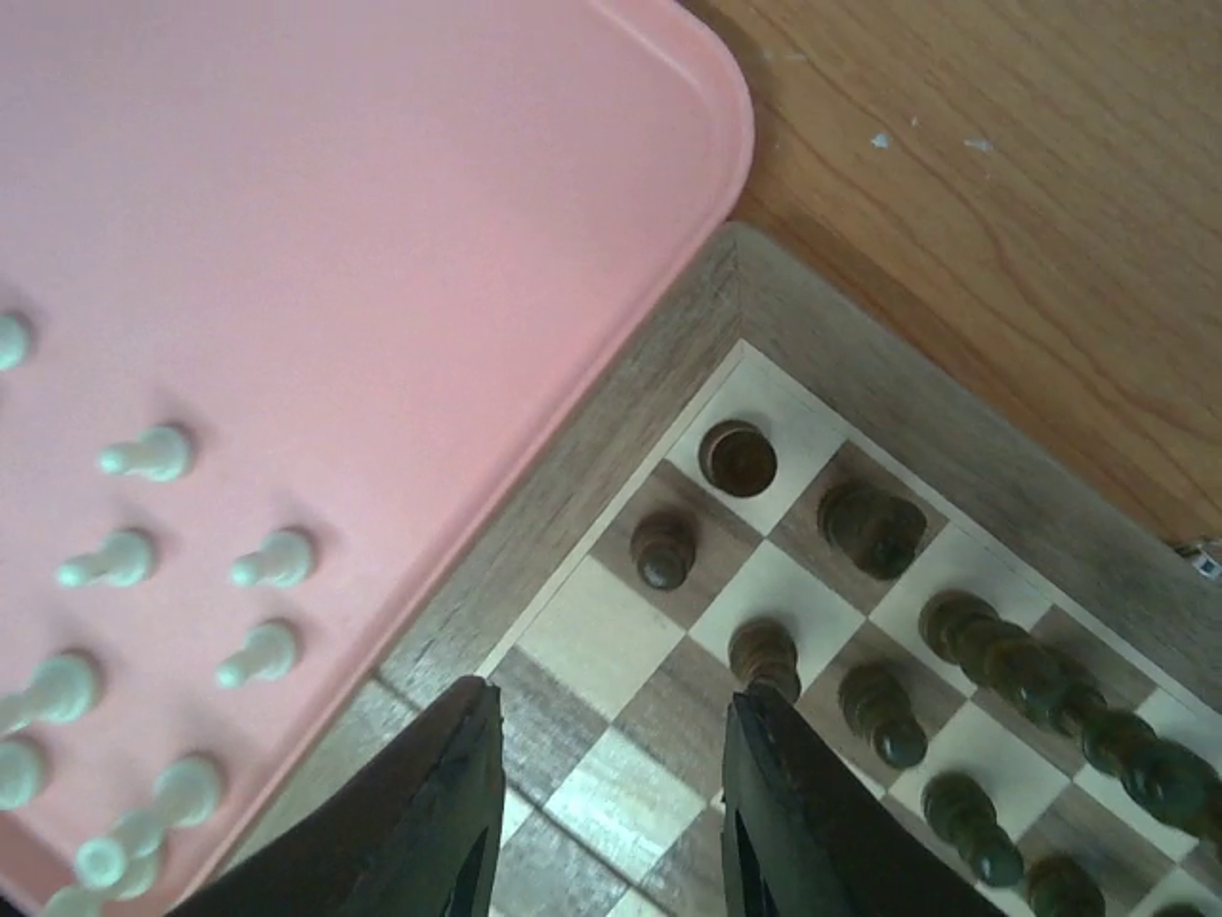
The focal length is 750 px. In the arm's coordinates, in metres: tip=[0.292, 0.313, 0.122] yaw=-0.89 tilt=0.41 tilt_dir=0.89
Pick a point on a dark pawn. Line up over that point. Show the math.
Dark pawn: at (961, 812)
Where the gripper would land: (653, 581)
Error right in the image ≈ 0.069 m
Error up in the image ≈ -0.048 m
Image right, in the arm's axes = (cos(yaw), sin(yaw)) = (cos(-0.89), sin(-0.89)) = (0.629, -0.777)
Image up, in the arm's axes = (-sin(yaw), cos(yaw)) = (0.777, 0.629)
Move = error right × image right + error up × image up = 0.069 × (0.629, -0.777) + (-0.048) × (0.777, 0.629) = (0.006, -0.084) m
Goal = tip + move = (0.292, 0.313) + (0.006, -0.084) = (0.298, 0.229) m
Distance to move = √(0.006² + (-0.084)²) = 0.084 m
Lined up already (within 0.02 m)? 0.084 ≥ 0.02, so no
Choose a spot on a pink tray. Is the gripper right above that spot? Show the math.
Pink tray: at (350, 239)
Where the gripper would land: (653, 581)
Error right in the image ≈ -0.085 m
Error up in the image ≈ 0.087 m
Image right, in the arm's axes = (cos(yaw), sin(yaw)) = (cos(-0.89), sin(-0.89)) = (0.629, -0.777)
Image up, in the arm's axes = (-sin(yaw), cos(yaw)) = (0.777, 0.629)
Move = error right × image right + error up × image up = -0.085 × (0.629, -0.777) + 0.087 × (0.777, 0.629) = (0.014, 0.121) m
Goal = tip + move = (0.292, 0.313) + (0.014, 0.121) = (0.306, 0.434) m
Distance to move = √(0.014² + 0.121²) = 0.122 m
Lined up (within 0.02 m)? 0.122 ≥ 0.02, so no
